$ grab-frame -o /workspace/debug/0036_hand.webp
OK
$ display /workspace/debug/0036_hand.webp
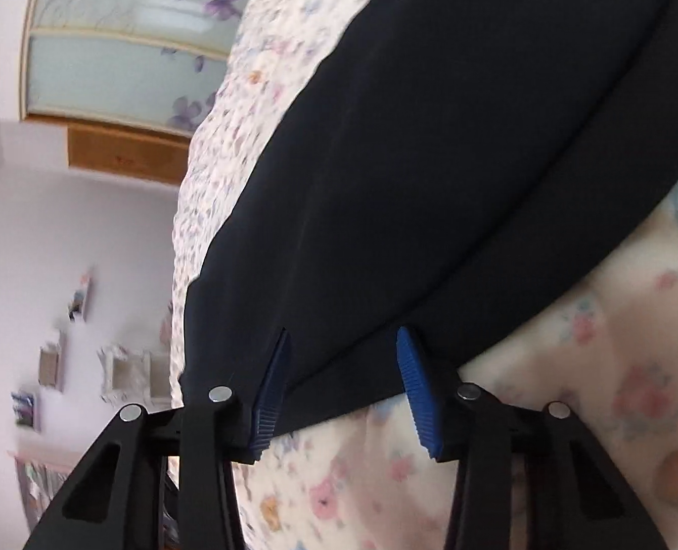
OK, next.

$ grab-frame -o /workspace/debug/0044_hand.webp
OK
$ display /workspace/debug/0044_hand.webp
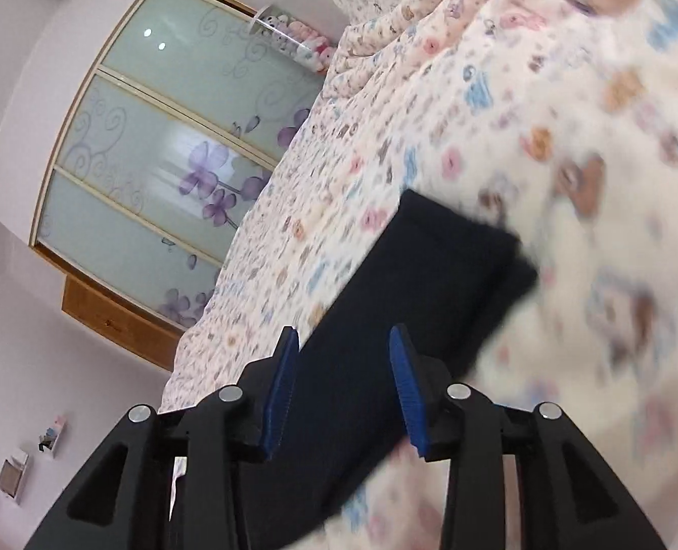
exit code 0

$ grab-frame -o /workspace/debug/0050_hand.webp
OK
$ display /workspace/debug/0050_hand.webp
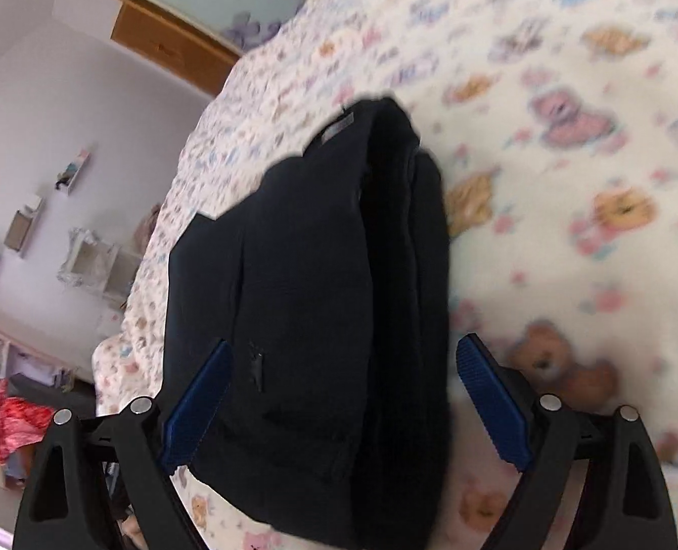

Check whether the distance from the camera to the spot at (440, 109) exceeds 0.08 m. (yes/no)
yes
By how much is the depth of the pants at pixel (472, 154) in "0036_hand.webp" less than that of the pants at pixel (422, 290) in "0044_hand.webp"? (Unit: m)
0.122 m
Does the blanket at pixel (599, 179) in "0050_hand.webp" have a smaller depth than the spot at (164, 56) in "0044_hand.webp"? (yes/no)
yes
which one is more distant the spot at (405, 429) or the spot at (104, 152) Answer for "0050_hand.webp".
the spot at (104, 152)
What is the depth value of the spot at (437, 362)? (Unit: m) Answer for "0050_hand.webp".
0.107 m
